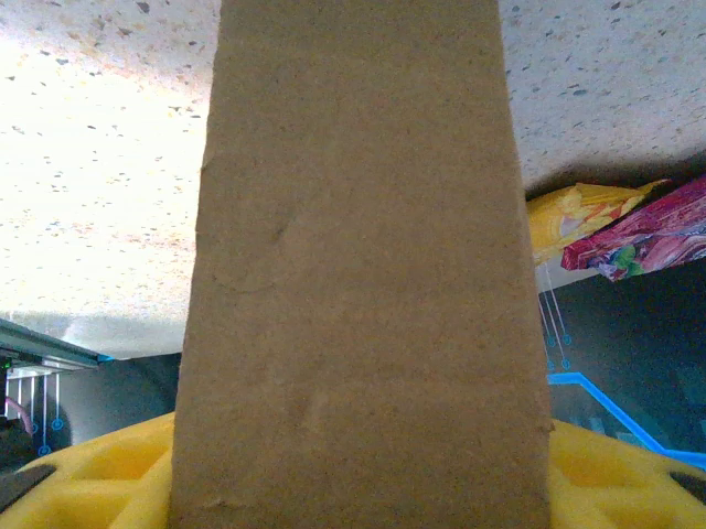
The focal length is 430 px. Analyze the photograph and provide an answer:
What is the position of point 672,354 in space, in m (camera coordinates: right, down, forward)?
(0.405, 0.115, 0.539)

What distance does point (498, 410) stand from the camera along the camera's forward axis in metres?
0.058

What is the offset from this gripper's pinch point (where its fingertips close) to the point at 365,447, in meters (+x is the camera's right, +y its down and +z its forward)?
(0.000, -0.010, -0.036)

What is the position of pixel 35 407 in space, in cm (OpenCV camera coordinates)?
(-53.9, 24.4, 72.2)

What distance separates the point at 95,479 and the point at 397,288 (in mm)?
51

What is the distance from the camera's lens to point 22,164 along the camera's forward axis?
146 millimetres

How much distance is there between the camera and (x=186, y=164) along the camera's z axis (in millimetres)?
163

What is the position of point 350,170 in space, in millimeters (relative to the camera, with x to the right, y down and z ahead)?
(0, -14, 64)

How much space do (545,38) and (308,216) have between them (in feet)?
0.357

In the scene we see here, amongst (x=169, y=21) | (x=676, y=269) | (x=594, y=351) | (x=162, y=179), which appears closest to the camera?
(x=169, y=21)

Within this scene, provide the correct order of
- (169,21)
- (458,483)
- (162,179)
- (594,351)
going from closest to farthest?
1. (458,483)
2. (169,21)
3. (162,179)
4. (594,351)

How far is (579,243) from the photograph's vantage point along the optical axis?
29.7cm

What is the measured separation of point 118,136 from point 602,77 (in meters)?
0.168

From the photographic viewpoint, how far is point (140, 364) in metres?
0.783

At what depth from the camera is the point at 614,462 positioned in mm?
65

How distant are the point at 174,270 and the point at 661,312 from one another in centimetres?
58.1

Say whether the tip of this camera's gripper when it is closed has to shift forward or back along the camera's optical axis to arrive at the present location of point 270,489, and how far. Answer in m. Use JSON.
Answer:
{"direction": "back", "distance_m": 0.036}

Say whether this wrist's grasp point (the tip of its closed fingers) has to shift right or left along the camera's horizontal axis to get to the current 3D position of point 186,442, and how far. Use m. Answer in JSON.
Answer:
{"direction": "left", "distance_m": 0.024}

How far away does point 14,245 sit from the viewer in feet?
0.684

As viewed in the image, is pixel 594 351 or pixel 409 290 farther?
pixel 594 351

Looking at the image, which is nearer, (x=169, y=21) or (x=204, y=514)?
(x=204, y=514)

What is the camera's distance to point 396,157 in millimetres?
64

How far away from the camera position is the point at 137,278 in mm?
292

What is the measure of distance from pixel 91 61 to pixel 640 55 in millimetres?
167

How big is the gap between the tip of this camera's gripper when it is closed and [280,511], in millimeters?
38

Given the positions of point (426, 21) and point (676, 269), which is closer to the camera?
point (426, 21)
